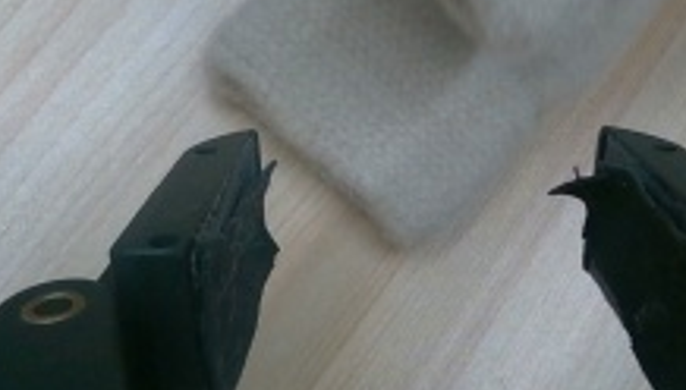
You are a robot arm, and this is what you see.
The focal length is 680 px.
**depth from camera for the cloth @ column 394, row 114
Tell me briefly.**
The depth is 6.5 inches.

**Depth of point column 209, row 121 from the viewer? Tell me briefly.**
Its depth is about 6.9 inches.

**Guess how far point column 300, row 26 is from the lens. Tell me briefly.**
Estimated at 6.7 inches.

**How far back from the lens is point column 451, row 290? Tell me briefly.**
Maybe 6.7 inches.

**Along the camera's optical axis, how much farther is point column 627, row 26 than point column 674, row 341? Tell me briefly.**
by 4.5 inches

